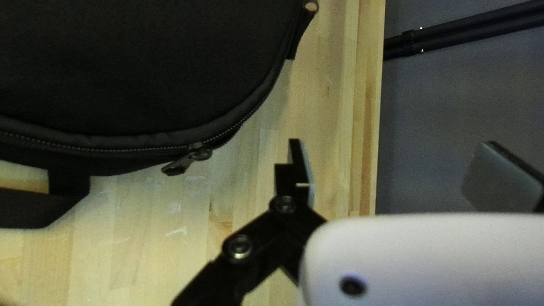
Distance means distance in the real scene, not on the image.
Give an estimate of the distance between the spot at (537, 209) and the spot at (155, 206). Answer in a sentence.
The direct distance between the spot at (537, 209) and the spot at (155, 206) works out to 10.0 in.
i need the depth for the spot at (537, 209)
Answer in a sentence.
The camera depth at the spot at (537, 209) is 4.5 in.
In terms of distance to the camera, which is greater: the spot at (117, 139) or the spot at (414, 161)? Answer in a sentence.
As for the spot at (117, 139) and the spot at (414, 161), the farther away is the spot at (414, 161).
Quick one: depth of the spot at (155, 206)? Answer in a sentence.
The camera's distance to the spot at (155, 206) comes out to 10.5 in.
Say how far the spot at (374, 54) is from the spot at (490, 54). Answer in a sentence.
A straight line from the spot at (374, 54) to the spot at (490, 54) would be 7.3 in long.
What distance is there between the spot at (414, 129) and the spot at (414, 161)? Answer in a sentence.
The Euclidean distance from the spot at (414, 129) to the spot at (414, 161) measures 2.4 in.
